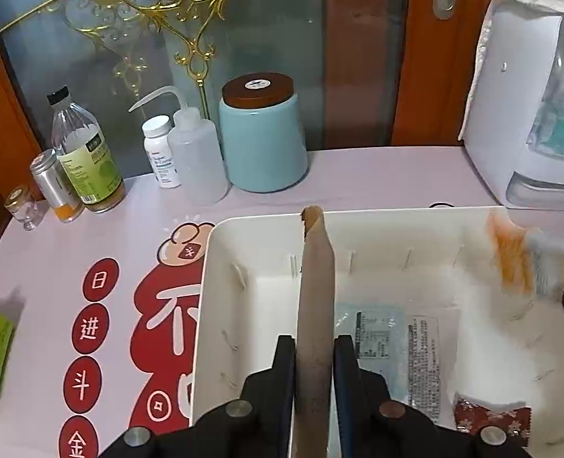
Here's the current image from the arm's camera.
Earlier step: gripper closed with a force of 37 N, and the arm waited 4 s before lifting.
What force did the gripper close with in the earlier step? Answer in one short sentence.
The gripper closed with a force of 37 N.
ok so pixel (555, 374) and the spot at (313, 356), which one is further away from the camera in this shot
Pixel (555, 374) lies farther out.
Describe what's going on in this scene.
A black gripper is holding a thin brown item over a white bin with a few packets in it. The bin sits on a pale tablecloth with red printed designs. Behind it are bottles, a can and a light blue jar with a brown lid.
Let me know whether pixel (424, 78) is farther from the camera than 300 millimeters.
yes
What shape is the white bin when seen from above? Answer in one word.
Rectangular
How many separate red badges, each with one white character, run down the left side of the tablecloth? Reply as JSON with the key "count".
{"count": 4}
What is the distance between the camera and pixel (438, 166)?
Pixel (438, 166) sits about 464 millimeters away.
